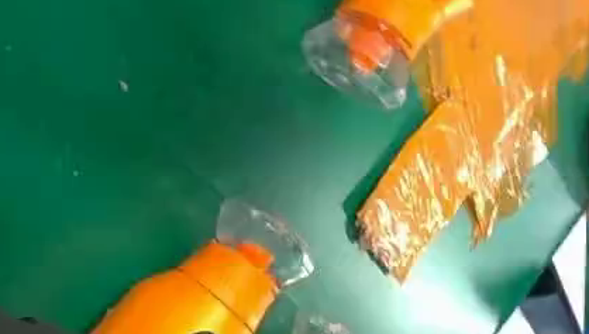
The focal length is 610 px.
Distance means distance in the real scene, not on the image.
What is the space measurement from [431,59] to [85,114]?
260mm

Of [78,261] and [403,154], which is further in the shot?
[403,154]

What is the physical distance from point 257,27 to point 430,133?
0.662 ft

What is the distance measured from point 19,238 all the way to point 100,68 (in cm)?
8.5

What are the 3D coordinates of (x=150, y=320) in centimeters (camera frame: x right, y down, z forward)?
(-7.0, 7.5, 29.2)

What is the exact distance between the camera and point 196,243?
1.156 ft

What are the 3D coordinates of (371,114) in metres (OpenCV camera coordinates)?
(0.053, -0.035, 0.423)

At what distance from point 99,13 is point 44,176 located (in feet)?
0.24

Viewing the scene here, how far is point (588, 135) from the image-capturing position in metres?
0.77

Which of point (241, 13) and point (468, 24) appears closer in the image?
point (241, 13)

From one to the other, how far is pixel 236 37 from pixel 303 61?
0.05m

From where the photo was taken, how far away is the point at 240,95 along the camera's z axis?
0.33 m

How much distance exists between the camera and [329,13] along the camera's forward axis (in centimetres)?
35.8

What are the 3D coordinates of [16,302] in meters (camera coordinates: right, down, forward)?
(-0.132, 0.064, 0.283)

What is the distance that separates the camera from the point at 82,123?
0.901 feet

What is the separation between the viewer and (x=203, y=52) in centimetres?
30.7

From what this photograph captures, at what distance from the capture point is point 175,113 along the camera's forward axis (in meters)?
0.31

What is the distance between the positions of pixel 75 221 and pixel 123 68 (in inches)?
3.01

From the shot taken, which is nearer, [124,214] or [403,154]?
[124,214]

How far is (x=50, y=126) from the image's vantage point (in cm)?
26.4

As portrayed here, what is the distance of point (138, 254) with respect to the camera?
0.33 metres
